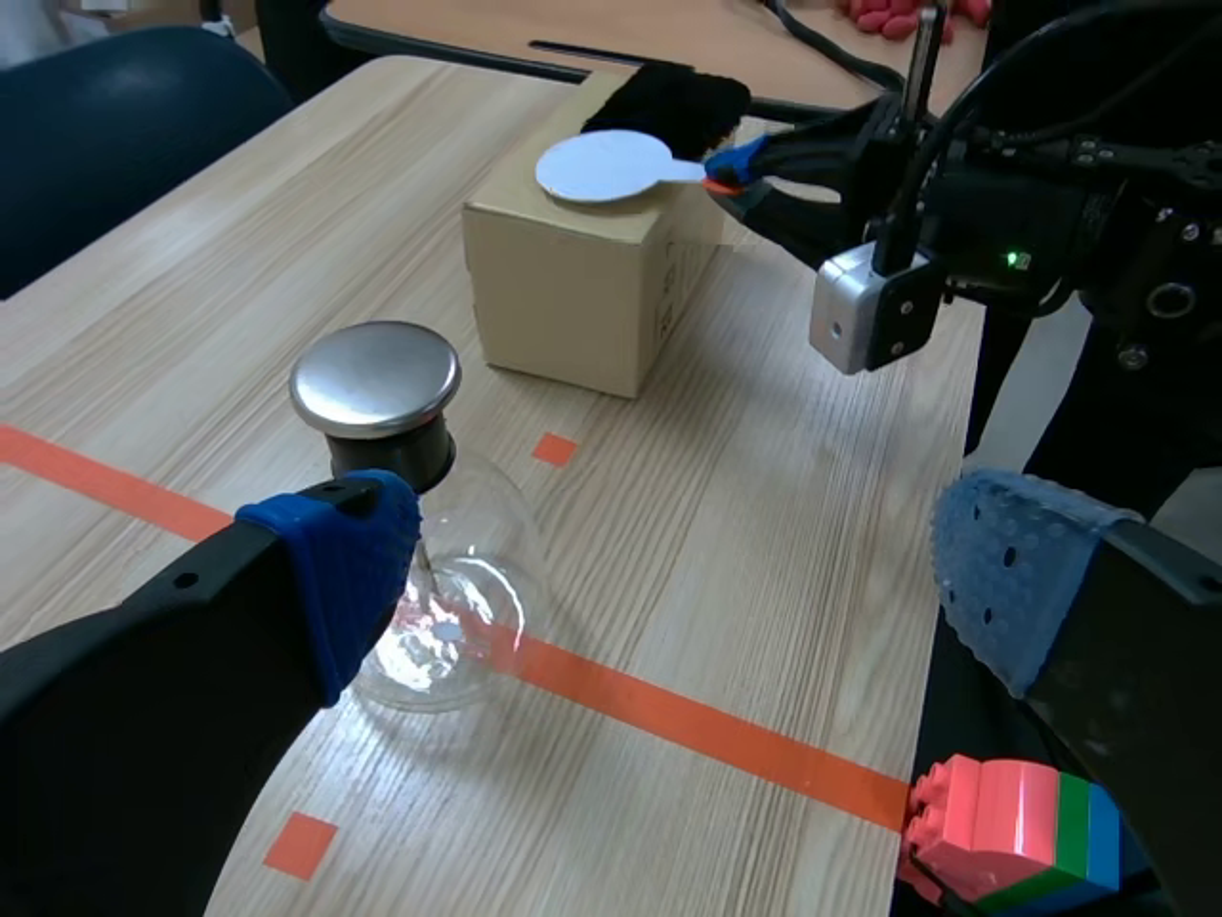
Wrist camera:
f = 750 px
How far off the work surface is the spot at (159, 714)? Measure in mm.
232 millimeters
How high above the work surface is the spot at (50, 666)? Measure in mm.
245 millimeters
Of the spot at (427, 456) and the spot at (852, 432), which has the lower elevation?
the spot at (852, 432)
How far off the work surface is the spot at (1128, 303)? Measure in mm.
126 millimeters
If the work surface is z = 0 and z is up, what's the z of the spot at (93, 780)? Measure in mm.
236 millimeters
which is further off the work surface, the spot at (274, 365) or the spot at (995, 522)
the spot at (995, 522)
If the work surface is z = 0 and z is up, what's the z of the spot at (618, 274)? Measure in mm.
83 millimeters
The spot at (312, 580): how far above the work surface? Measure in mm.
222 millimeters
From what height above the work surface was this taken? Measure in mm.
303 millimeters
